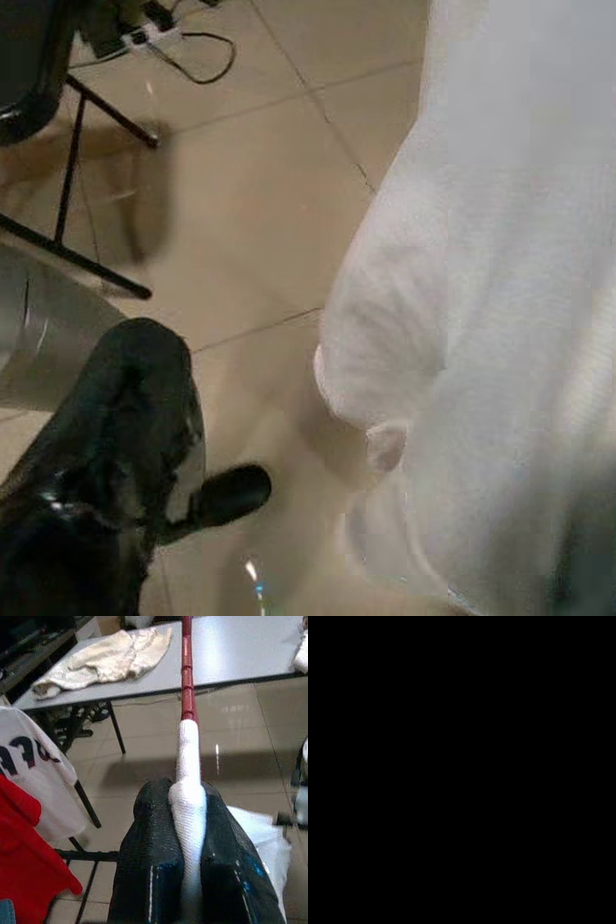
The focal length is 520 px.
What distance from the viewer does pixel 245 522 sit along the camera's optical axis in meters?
0.713

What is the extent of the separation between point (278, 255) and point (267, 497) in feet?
1.305

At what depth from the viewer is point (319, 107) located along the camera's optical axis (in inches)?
43.34

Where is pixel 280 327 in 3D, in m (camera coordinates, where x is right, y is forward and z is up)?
(-0.046, 0.840, -0.030)

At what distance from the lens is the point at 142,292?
0.883 m

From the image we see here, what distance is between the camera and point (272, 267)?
0.887m

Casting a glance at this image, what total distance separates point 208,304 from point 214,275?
0.057 metres

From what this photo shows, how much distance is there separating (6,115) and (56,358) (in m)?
0.483

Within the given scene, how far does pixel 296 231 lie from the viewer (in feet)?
3.022

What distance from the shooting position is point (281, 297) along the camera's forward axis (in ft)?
2.828

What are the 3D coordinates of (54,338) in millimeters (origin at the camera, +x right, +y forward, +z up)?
(-157, 311, -19)

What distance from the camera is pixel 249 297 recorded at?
864 mm

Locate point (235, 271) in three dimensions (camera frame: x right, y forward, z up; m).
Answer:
(-0.126, 0.887, 0.063)

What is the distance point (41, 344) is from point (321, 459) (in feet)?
1.689

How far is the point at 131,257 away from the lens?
0.933 meters

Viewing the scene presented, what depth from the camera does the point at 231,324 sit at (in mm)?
843
